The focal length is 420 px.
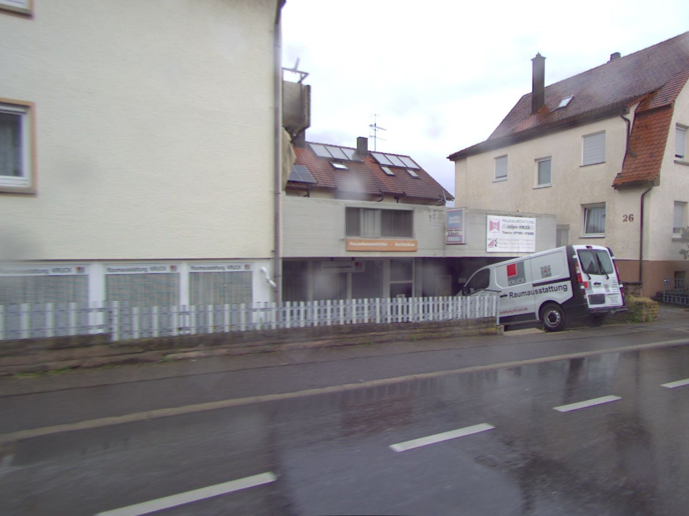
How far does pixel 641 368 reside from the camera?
580 inches

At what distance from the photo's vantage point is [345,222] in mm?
9871

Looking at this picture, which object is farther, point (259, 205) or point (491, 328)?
point (259, 205)

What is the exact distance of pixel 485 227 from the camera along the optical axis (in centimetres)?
1182

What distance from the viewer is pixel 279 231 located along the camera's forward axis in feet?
30.0

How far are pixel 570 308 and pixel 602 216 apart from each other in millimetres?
8480

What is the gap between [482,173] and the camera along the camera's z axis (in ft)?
71.8

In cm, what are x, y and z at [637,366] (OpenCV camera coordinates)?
(1067, 378, 1486)

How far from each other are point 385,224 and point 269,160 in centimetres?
307

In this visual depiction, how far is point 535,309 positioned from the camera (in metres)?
10.4

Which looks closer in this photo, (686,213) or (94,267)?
(94,267)

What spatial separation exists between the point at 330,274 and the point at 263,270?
3.37 metres

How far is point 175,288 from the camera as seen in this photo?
8.44 m

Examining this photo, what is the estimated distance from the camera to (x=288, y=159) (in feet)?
30.8

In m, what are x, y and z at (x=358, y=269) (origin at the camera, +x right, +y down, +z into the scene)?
(0.42, 0.33, 12.47)

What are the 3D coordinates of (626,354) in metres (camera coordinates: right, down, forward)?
(10.44, 3.45, 15.15)

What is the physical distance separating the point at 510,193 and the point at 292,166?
14.5 m

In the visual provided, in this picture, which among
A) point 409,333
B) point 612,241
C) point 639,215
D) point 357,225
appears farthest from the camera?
point 612,241

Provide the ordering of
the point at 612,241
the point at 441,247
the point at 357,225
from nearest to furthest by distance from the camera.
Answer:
the point at 357,225 → the point at 441,247 → the point at 612,241

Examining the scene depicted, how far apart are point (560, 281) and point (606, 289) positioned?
1199 mm

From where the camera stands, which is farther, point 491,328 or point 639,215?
point 639,215

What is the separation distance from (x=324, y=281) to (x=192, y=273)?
4.21 meters

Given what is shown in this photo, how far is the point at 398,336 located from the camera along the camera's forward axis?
723 cm
